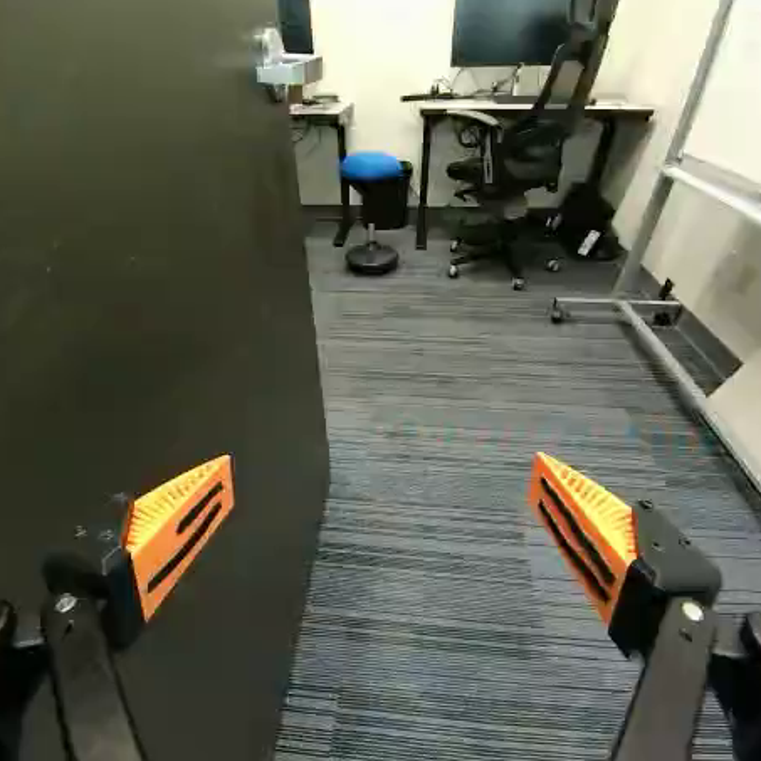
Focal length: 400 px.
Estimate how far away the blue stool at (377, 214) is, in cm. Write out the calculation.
Real span ≈ 61.3 cm
Edge pixels: (377, 152), (377, 274)
Span in the image = 274 - 152 = 122 px
Depth = focal length × real span / span in the image = 400 × 61.3 / 122 = 201.0 cm
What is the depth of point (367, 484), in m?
1.20
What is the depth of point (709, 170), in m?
1.28
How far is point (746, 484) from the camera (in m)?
1.16
